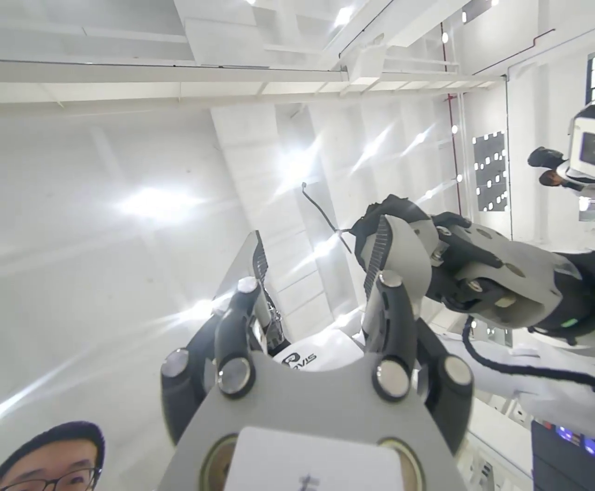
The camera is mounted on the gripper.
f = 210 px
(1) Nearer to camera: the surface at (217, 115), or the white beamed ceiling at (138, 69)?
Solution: the white beamed ceiling at (138, 69)
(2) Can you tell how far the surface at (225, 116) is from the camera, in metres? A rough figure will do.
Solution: 4.81 metres
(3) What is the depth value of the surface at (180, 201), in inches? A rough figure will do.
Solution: 173 inches
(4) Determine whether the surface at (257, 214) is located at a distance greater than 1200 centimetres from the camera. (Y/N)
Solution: N
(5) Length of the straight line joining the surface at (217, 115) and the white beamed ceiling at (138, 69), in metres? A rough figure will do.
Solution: 1.68 metres
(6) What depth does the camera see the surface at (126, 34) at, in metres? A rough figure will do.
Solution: 3.36 metres
